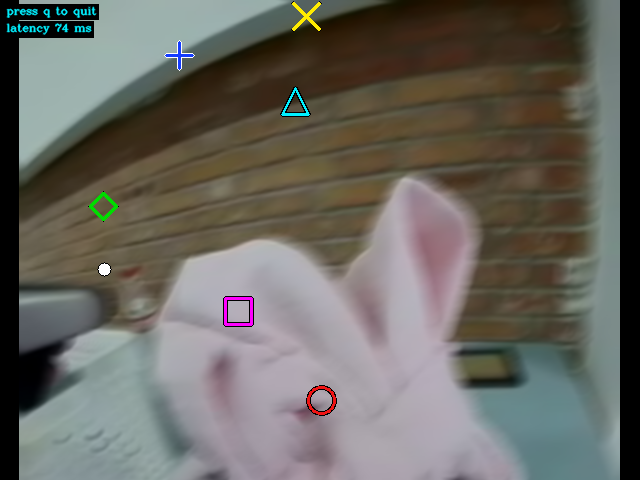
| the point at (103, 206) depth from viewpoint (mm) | 1031 |
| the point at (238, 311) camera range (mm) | 94 |
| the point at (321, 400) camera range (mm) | 85 |
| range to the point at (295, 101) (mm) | 698 |
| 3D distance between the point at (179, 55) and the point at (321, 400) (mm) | 762 |
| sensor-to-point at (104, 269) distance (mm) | 1096 |
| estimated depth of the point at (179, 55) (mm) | 646 |
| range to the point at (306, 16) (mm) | 583 |
